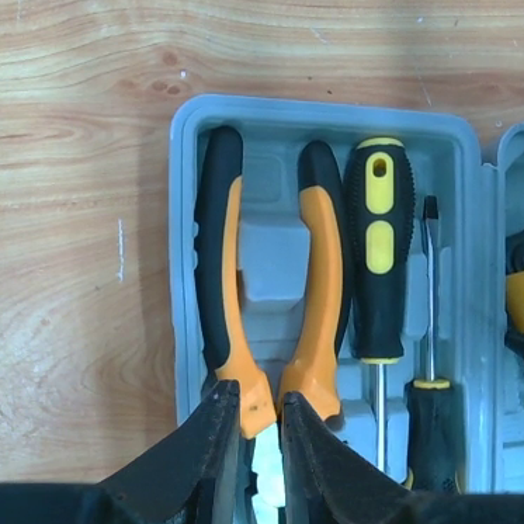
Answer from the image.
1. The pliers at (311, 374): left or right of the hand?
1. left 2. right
2. right
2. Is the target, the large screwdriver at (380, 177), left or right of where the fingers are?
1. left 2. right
2. right
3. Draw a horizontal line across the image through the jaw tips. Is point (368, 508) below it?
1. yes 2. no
1. yes
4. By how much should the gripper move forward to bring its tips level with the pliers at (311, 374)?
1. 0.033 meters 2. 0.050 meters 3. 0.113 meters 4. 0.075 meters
1. 0.033 meters
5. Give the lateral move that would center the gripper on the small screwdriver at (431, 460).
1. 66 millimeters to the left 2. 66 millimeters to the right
2. 66 millimeters to the right
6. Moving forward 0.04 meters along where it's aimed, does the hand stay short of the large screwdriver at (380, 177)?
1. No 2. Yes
2. Yes
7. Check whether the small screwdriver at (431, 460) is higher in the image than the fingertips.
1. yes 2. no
2. no
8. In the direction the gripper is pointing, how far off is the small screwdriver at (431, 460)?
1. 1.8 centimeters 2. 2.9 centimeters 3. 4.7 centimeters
1. 1.8 centimeters
